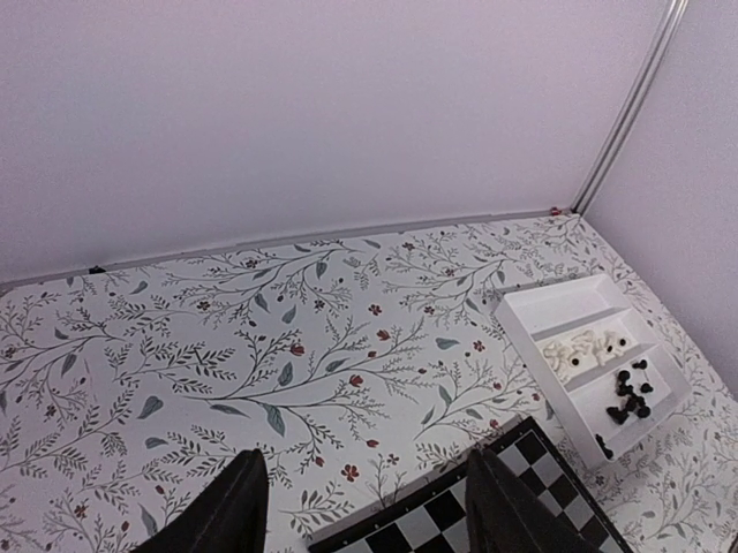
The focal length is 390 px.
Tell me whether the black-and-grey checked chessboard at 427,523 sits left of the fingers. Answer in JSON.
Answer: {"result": false}
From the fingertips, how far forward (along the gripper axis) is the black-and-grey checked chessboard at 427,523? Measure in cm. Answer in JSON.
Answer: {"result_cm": 11.2}
